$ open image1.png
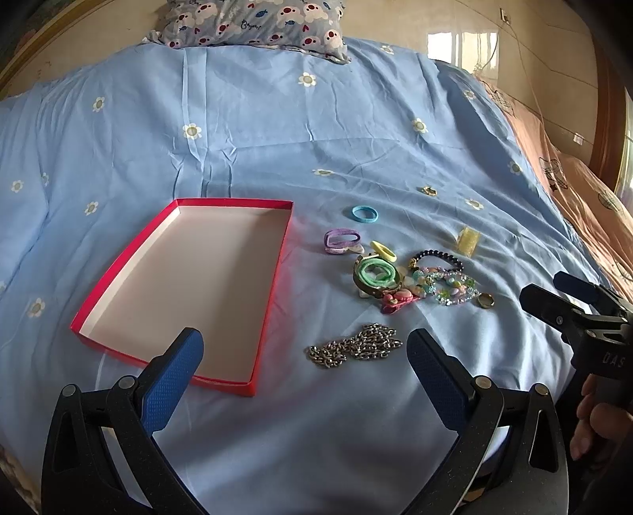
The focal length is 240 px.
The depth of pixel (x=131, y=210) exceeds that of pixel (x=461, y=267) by 0.15 metres.
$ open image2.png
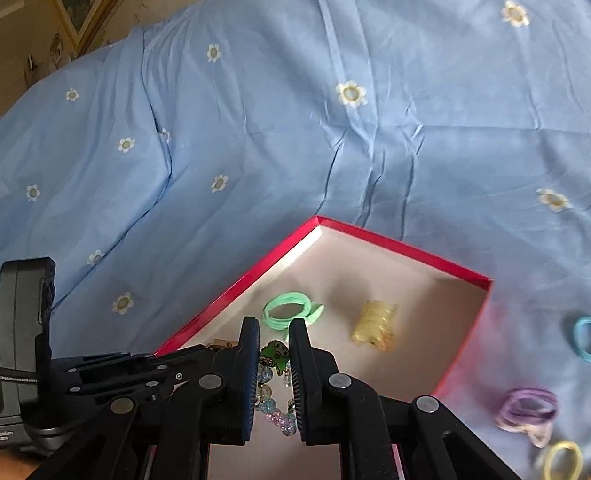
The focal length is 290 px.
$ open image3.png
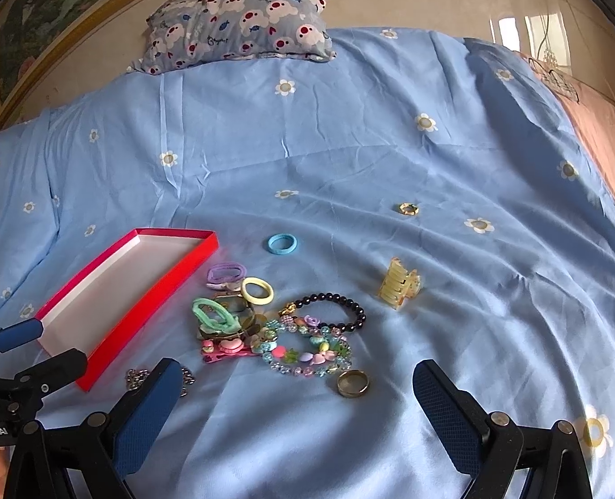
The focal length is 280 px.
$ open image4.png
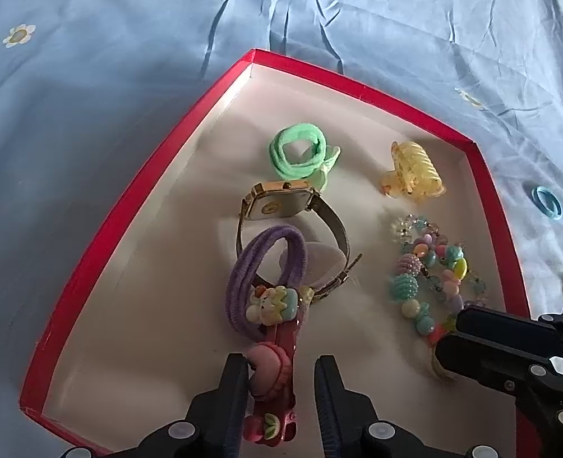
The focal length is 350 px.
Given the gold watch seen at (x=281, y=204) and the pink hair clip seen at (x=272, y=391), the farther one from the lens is the gold watch.
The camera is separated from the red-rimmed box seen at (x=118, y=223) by 0.13 metres.
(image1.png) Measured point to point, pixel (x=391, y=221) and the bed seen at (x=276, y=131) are 0.37 metres apart.
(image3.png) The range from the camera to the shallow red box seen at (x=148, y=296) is 0.28 metres.
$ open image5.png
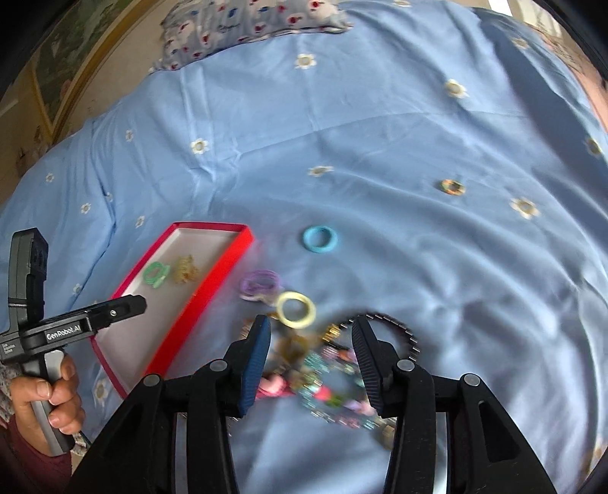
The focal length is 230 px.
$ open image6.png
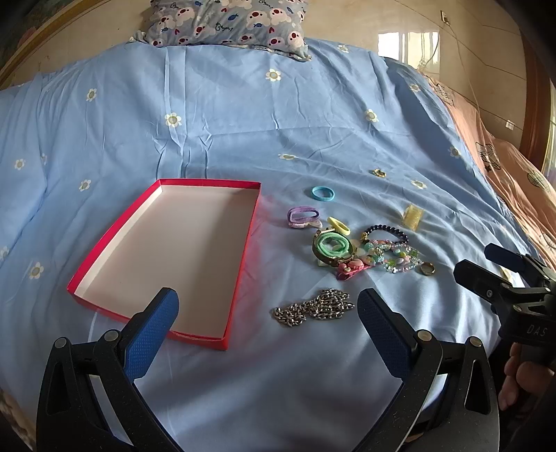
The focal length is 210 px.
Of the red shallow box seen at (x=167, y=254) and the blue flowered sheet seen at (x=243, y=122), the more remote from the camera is the blue flowered sheet.
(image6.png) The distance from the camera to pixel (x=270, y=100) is 0.54 metres.
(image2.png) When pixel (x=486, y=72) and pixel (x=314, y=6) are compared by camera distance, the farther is pixel (x=314, y=6).
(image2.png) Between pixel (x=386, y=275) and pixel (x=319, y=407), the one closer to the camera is pixel (x=319, y=407).
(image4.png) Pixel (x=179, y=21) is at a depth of 0.34 metres.
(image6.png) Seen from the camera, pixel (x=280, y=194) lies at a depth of 0.39 metres.
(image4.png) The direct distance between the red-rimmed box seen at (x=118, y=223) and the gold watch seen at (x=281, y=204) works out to 0.08 metres.
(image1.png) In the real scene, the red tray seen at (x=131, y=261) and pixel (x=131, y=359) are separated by 0.16 metres, point to point.
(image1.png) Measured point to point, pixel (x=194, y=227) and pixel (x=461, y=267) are 0.39 metres apart.
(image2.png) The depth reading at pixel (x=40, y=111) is 0.53 metres.
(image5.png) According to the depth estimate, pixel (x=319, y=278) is 0.24 metres from the camera.
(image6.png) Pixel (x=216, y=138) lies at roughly 0.53 metres from the camera.
